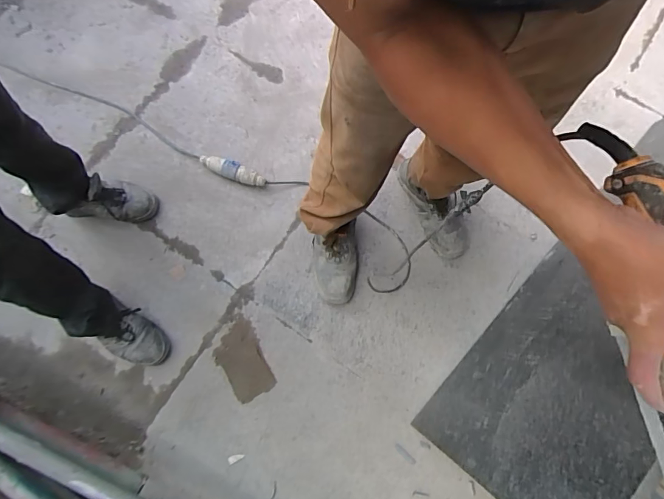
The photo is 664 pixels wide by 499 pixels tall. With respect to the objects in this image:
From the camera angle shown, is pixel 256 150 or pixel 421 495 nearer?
pixel 421 495

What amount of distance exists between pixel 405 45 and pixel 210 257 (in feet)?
3.07

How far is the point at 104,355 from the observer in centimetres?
106.0

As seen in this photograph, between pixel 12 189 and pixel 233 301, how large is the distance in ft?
2.31

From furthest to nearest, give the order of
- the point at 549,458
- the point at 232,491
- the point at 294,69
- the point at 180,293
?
1. the point at 294,69
2. the point at 180,293
3. the point at 232,491
4. the point at 549,458

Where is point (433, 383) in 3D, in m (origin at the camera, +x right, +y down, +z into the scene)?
(0.263, 0.348, 1.049)

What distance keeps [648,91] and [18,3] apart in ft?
6.35

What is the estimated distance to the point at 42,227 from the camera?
43.69 inches

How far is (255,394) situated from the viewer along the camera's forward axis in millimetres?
1039

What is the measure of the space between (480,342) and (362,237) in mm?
421

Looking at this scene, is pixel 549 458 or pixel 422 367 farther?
pixel 422 367

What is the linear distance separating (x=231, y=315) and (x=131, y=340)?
0.25 meters

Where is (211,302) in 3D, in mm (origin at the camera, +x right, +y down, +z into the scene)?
(-325, 144, 1092)

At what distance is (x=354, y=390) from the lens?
1045 mm

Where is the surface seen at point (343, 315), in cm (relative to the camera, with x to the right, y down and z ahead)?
(3.0, 17.8, 108.8)

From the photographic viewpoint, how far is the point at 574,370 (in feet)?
2.27

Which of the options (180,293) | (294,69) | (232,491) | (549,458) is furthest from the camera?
(294,69)

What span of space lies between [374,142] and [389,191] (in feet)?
1.85

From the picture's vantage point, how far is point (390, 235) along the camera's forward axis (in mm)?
1149

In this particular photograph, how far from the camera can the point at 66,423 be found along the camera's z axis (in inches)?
39.23

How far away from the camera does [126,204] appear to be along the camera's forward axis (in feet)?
3.56

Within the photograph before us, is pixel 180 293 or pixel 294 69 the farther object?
pixel 294 69

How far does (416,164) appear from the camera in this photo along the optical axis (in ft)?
3.29
